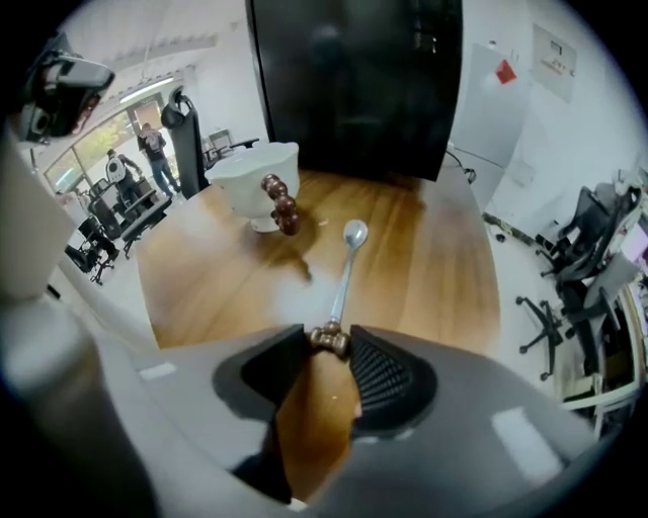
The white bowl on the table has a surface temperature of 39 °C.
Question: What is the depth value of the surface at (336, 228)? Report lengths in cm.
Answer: 18.5 cm

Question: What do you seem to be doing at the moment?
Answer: I seem to be picking up or moving a spoon by its beaded handle, near a white bowl.

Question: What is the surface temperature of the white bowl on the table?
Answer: The white bowl's surface temperature is 39 °C.

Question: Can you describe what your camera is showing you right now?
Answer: My gripper is over a wooden table with a white bowl and a spoon that both have brown beaded handles, with a large black panel behind them and office chairs and people in the room around.

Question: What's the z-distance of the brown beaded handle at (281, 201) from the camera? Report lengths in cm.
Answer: 10.9 cm

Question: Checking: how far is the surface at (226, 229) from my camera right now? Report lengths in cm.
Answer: 20.3 cm

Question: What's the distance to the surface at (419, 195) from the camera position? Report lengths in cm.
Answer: 22.8 cm

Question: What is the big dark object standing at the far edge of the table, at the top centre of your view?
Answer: A large black screen or panel

